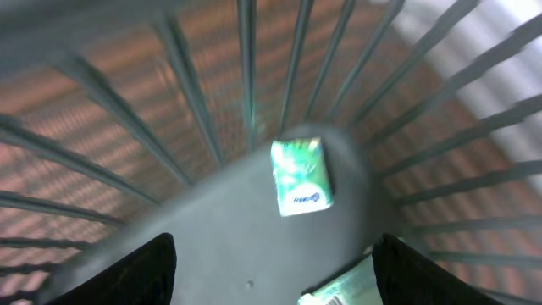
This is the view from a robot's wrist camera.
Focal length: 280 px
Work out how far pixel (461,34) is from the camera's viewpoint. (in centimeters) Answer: 16.2 cm
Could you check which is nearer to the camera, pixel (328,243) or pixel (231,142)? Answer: Pixel (231,142)
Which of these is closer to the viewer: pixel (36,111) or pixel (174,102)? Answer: Pixel (36,111)
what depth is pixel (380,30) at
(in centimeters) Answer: 18.8 cm
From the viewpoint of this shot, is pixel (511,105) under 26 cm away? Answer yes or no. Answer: Yes
